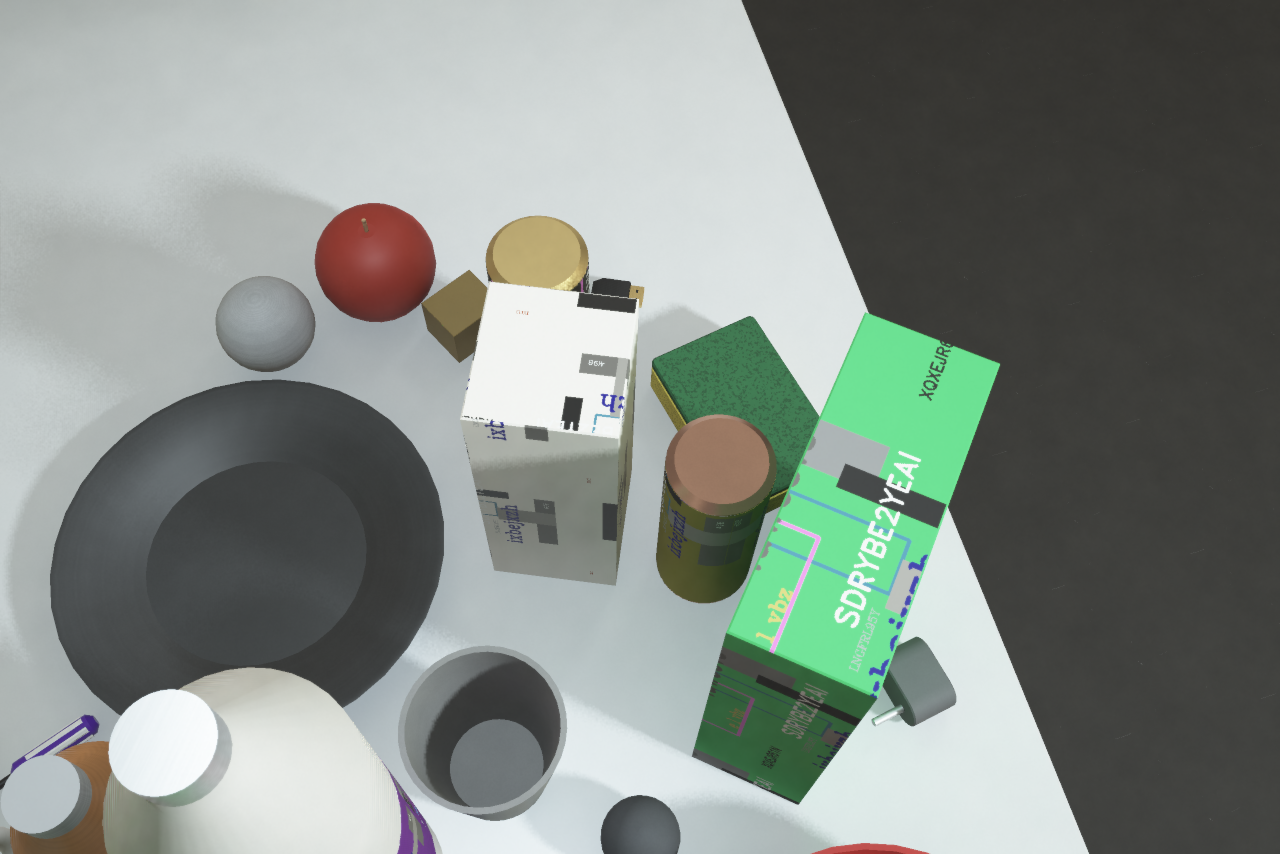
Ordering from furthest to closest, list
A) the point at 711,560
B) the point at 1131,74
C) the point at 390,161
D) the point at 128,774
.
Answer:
the point at 1131,74 → the point at 390,161 → the point at 711,560 → the point at 128,774

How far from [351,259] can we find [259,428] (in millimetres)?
112

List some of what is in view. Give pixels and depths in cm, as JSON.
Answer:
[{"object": "cup", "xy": [483, 732], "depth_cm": 66.3}, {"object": "bottle", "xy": [252, 775], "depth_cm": 38.0}]

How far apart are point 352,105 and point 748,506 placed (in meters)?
0.446

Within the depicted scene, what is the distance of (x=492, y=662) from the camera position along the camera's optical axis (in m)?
0.607

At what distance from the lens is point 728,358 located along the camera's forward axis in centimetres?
73.9

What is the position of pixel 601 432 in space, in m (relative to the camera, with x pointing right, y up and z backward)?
(-0.016, -0.002, -0.539)

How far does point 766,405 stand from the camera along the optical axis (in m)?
0.725

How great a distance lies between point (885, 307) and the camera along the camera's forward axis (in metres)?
1.597

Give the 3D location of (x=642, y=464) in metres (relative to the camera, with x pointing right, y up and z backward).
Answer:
(0.001, -0.022, -0.740)

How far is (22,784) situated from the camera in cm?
49.2

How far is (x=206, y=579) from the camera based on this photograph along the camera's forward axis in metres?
0.698

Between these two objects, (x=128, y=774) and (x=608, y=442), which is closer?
(x=128, y=774)

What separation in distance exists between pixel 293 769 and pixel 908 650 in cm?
37.2

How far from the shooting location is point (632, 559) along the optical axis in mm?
713

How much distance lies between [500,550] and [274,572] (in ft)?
0.430

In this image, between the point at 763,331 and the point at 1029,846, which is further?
the point at 763,331

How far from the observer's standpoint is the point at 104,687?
65.4 centimetres
